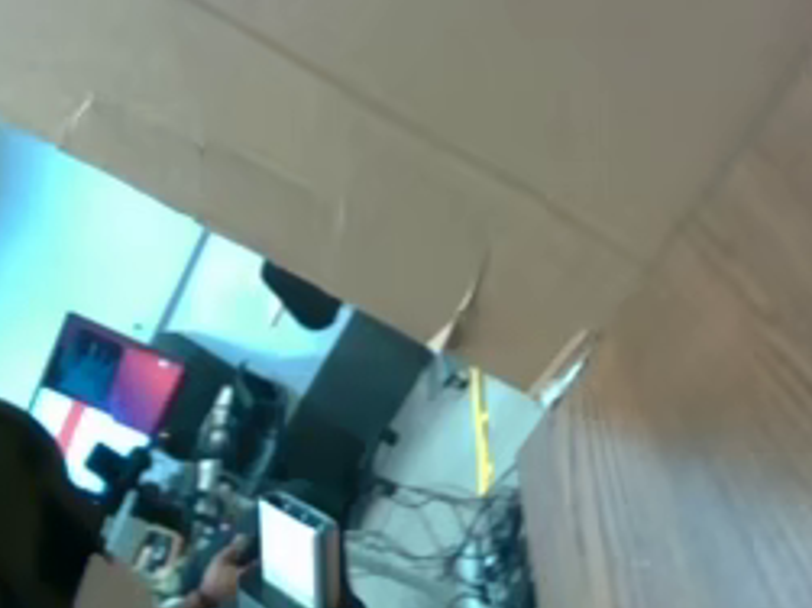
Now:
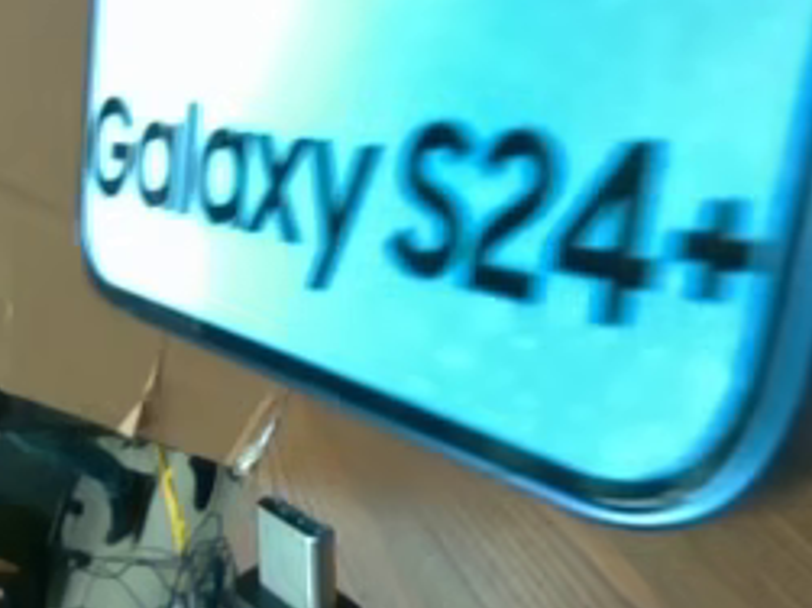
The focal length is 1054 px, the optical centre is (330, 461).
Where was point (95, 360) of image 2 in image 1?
[416, 274]
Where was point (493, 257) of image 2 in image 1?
moved
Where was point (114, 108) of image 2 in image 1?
moved
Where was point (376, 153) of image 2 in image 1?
out of view
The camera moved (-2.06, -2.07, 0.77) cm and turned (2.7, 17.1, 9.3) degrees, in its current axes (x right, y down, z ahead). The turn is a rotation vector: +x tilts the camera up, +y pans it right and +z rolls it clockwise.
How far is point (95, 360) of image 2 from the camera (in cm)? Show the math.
Match in image 1: (416, 274)
Lens distortion: small
With the camera's turn undone = (416, 274) rotated by (-2.7, -17.1, -9.3) degrees = (71, 335)
Shift in y = 335 - 360 = -25 px
Pixels from centre = 335 - 461 = -126 px
Depth = (focal length × move down - pixels from centre × move ahead) / shift = (1054 × (-2.07) - (-126) × 0.77) / (-25) = (-2181.78 - (-97.02)) / (-25) = -2084.76 / (-25) = 83.4 cm
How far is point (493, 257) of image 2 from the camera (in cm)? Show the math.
Match in image 1: it moved, so can't triangulate
Depth by eye ≈ 5.6 cm
